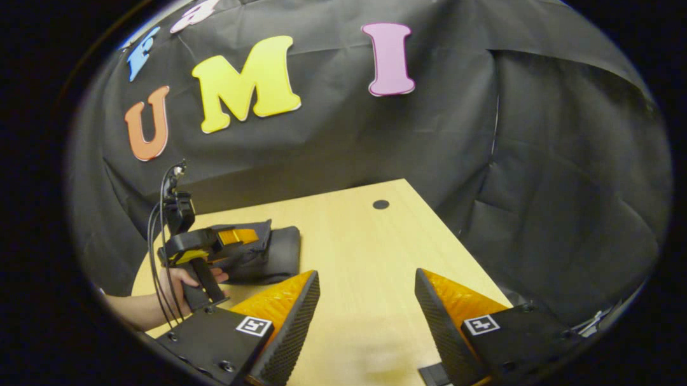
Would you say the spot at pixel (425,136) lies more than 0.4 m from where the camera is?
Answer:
yes
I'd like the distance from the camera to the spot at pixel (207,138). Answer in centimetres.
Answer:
The camera is 55.4 cm from the spot at pixel (207,138).
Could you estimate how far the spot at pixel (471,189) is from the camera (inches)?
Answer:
Close to 31.3 in.
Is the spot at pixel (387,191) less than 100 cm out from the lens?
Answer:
yes
